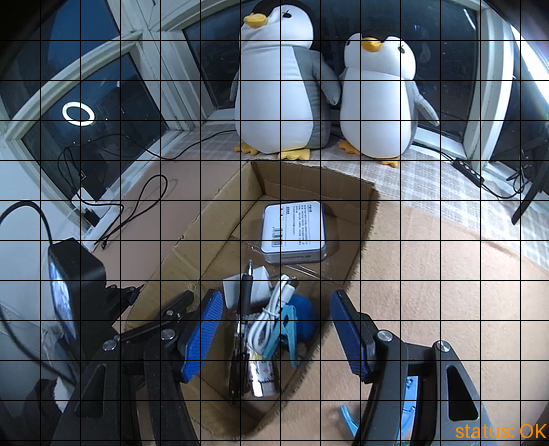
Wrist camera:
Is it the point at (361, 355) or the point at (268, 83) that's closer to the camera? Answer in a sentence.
Out of the point at (361, 355) and the point at (268, 83), closest to the camera is the point at (361, 355).
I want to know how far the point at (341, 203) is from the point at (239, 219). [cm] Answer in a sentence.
Taking depth into account, the point at (341, 203) and the point at (239, 219) are 13.3cm apart.
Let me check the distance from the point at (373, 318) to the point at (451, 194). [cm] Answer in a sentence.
Measured point to point, the point at (373, 318) and the point at (451, 194) are 23.4cm apart.
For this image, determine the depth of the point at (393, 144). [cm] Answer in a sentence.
The point at (393, 144) has a depth from the camera of 25.8cm.
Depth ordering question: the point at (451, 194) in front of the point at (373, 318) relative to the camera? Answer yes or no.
No.
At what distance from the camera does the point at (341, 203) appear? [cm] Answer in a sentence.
In camera coordinates, the point at (341, 203) has a depth of 23.8cm.
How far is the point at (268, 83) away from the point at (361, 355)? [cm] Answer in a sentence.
The distance separating the point at (268, 83) and the point at (361, 355) is roughly 34.1cm.
